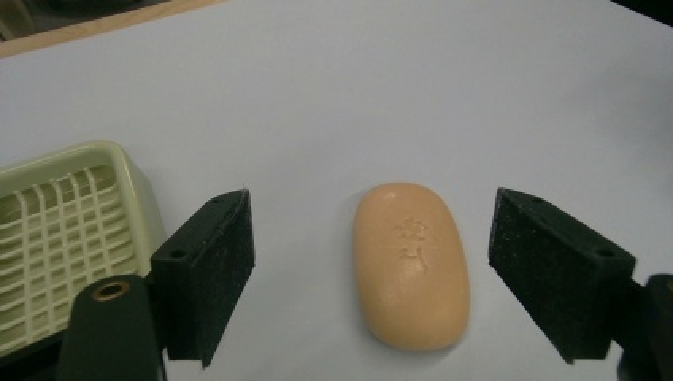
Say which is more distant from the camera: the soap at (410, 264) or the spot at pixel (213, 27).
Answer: It's the spot at pixel (213, 27).
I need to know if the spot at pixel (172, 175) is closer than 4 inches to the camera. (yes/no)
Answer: no
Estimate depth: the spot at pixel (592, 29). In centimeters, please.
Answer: It's roughly 34.5 centimeters from the lens.
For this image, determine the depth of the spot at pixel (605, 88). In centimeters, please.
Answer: It's roughly 28.9 centimeters from the lens.
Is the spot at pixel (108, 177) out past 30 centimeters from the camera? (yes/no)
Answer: no
